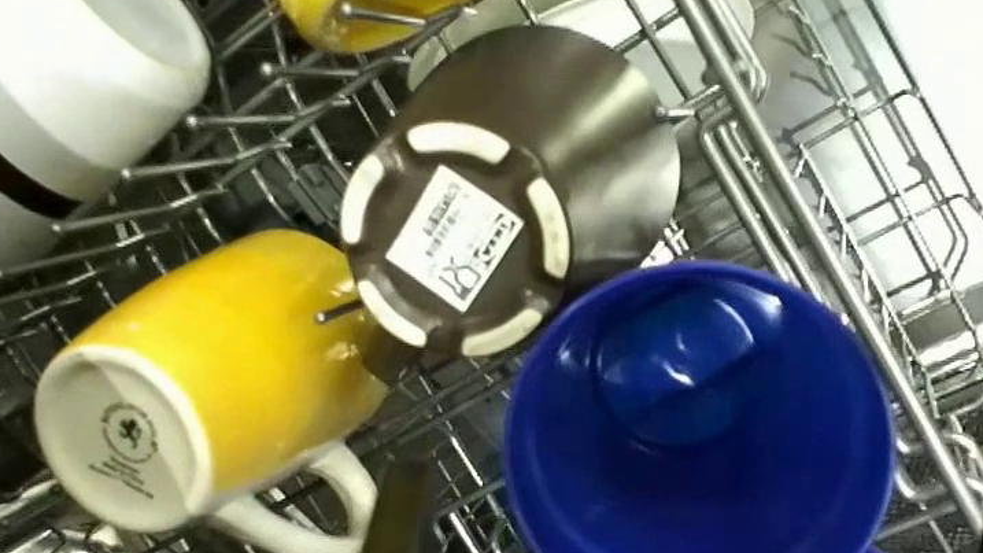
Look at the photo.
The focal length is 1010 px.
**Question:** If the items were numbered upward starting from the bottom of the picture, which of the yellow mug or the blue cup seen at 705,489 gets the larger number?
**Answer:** the yellow mug

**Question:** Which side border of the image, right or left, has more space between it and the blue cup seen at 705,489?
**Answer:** left

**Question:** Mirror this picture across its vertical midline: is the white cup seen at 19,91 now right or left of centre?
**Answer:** right

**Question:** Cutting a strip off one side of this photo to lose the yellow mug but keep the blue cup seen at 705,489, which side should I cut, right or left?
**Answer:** left

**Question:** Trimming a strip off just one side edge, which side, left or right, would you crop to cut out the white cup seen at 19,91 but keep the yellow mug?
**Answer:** left

